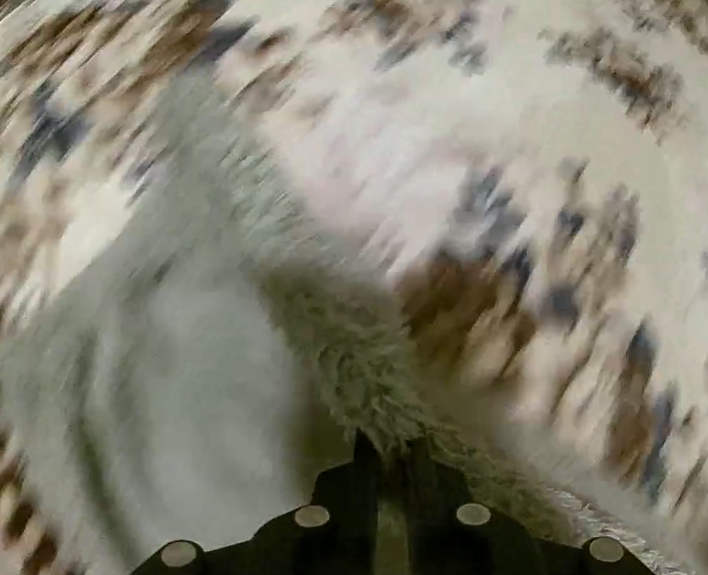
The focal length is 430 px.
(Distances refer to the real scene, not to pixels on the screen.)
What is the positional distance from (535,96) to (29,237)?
461 millimetres

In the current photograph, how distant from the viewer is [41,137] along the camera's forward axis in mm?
280

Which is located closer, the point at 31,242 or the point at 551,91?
the point at 31,242

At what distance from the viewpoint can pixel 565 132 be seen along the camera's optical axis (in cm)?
36.7

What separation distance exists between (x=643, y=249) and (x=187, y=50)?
0.46 metres

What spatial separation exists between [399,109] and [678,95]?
1.558ft

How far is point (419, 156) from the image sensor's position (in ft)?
1.06

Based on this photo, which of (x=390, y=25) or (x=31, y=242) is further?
(x=390, y=25)

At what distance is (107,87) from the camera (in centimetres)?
30.4

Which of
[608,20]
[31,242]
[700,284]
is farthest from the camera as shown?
[608,20]

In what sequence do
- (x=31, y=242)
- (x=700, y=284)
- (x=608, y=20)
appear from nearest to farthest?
(x=31, y=242) < (x=700, y=284) < (x=608, y=20)

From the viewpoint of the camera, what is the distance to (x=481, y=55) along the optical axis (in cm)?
38.4

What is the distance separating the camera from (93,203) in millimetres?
268

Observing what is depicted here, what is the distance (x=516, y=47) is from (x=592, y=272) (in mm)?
266

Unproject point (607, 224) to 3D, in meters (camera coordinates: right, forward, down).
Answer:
(0.225, 0.341, -0.060)

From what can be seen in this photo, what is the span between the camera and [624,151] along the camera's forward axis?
382 mm

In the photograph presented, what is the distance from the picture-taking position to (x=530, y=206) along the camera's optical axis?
32.9cm

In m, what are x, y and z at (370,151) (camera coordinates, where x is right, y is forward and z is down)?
(0.011, 0.318, -0.103)

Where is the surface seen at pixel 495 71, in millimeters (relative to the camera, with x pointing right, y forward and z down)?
(135, 378, -216)

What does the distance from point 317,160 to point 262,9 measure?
199 millimetres

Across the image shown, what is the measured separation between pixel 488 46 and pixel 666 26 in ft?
1.70

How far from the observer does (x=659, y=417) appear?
29.2 centimetres

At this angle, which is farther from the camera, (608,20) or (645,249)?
(608,20)
